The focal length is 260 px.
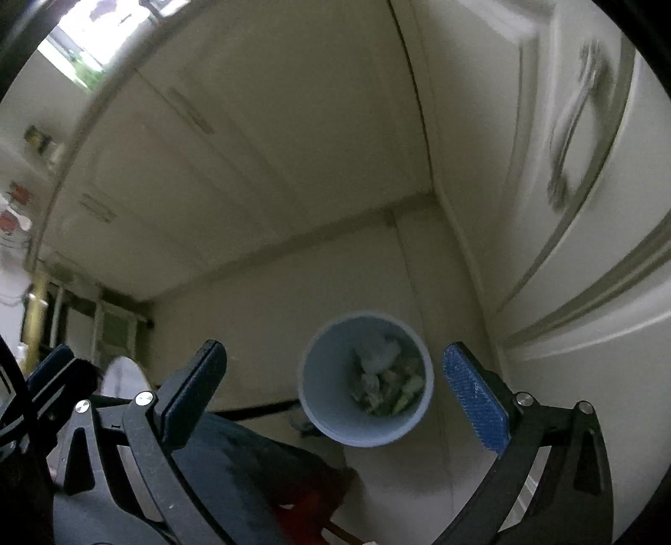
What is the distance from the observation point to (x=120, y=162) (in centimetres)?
41.3

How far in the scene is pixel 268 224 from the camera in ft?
2.39

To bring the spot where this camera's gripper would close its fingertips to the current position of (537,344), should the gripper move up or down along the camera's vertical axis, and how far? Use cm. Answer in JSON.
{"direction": "down", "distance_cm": 8.4}

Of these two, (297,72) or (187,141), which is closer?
(297,72)

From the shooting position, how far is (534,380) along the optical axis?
328mm

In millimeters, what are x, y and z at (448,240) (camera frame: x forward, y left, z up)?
(693, -338, 88)

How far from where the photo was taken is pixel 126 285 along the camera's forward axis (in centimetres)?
85.8

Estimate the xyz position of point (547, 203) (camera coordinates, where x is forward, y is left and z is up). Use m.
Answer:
(0.197, -0.228, 0.072)

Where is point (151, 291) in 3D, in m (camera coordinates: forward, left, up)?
(0.940, 0.792, -0.089)

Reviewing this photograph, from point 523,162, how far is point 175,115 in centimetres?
57.5

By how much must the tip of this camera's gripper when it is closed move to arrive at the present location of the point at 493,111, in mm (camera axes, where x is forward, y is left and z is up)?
(88, -188, 223)

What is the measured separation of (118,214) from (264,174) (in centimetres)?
46.3

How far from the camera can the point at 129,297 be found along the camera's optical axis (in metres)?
0.95

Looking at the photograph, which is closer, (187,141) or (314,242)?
(187,141)

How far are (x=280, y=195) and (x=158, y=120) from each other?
1.183 feet

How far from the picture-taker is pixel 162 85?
30.7 centimetres

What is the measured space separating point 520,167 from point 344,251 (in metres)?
0.61

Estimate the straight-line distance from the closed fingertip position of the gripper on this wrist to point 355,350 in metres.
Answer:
0.49

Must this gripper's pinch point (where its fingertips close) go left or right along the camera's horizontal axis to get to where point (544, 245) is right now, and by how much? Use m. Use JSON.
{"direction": "right", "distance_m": 0.256}

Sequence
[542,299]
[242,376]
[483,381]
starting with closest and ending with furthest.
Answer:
1. [483,381]
2. [542,299]
3. [242,376]

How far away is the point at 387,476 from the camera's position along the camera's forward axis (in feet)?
1.73

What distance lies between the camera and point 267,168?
0.55m

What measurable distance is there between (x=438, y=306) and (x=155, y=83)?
82.7cm

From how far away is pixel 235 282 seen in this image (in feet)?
3.00

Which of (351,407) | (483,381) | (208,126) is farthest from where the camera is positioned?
(351,407)

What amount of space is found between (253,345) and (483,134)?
2.690 ft

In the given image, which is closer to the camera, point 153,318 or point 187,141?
point 187,141
